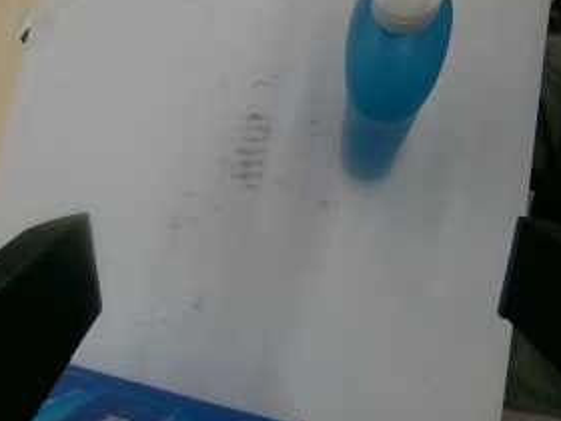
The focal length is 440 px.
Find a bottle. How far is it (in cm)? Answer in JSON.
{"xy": [399, 27], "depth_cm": 20.9}
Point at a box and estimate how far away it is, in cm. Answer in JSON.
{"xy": [105, 415], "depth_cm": 29.5}
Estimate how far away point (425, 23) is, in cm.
20.8
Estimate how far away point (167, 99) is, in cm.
42.7
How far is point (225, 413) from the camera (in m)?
0.354
